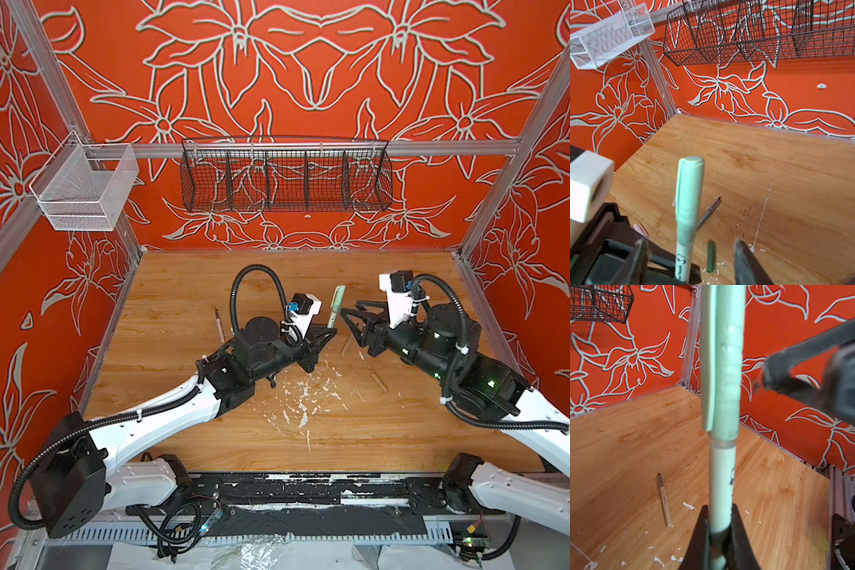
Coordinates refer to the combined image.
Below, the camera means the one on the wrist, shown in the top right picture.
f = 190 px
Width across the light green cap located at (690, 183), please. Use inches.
0.6
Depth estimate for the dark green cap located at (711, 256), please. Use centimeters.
41.2
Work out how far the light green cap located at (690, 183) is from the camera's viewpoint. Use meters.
0.106
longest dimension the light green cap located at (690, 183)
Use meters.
0.041
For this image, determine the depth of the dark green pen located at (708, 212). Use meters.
0.491
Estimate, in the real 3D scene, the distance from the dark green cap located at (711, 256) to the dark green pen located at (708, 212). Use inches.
3.9
